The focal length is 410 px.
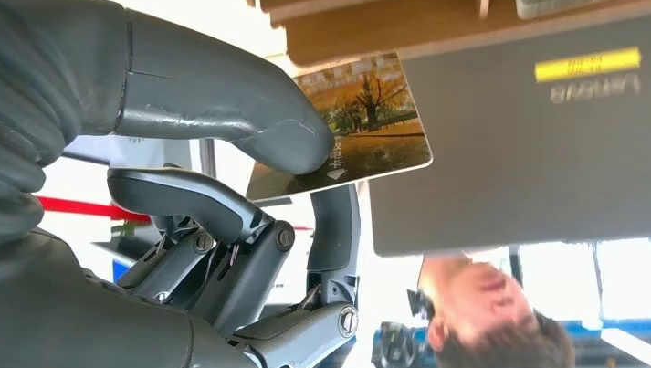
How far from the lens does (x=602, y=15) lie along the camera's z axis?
0.190m

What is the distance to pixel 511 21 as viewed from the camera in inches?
7.83

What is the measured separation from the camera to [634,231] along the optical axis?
28.9 cm

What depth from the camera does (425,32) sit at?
0.683 ft
